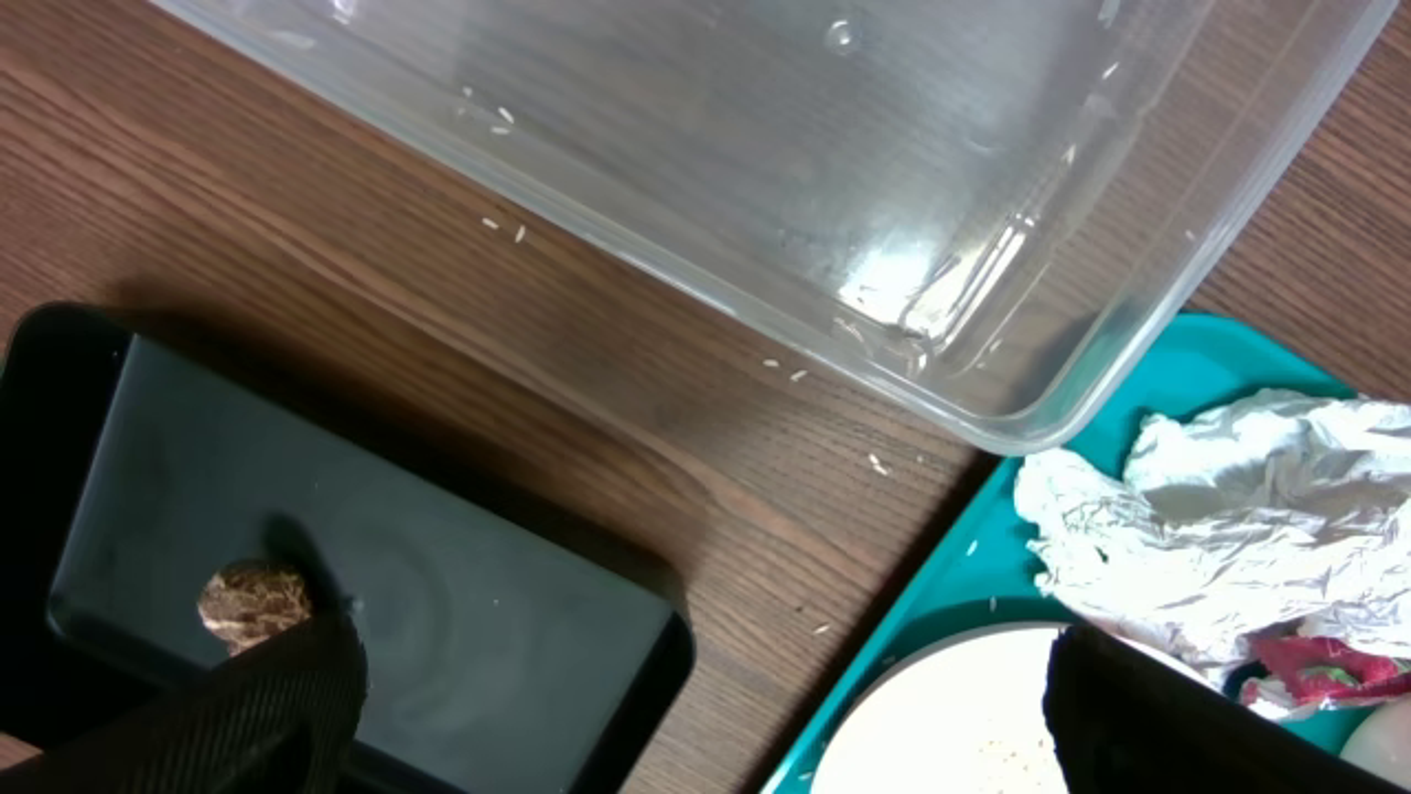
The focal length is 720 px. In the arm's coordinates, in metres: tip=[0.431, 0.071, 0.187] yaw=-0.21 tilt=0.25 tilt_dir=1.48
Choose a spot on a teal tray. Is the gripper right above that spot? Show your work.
Teal tray: at (1213, 362)
Where the gripper would land: (719, 382)
Error right in the picture: about 0.185 m
Error up in the picture: about 0.012 m
Picture right, in the arm's axes = (cos(yaw), sin(yaw)) = (cos(-0.21), sin(-0.21)) = (0.978, -0.208)
Picture up, in the arm's axes = (-sin(yaw), cos(yaw)) = (0.208, 0.978)
Move = error right * picture right + error up * picture up = 0.185 * (0.978, -0.208) + 0.012 * (0.208, 0.978) = (0.183, -0.027) m
Goal = tip + move = (0.431, 0.071) + (0.183, -0.027) = (0.614, 0.044) m
Distance to move = sqrt(0.183^2 + (-0.027)^2) = 0.185 m
Lined up (within 0.02 m)? 0.185 >= 0.02, so no
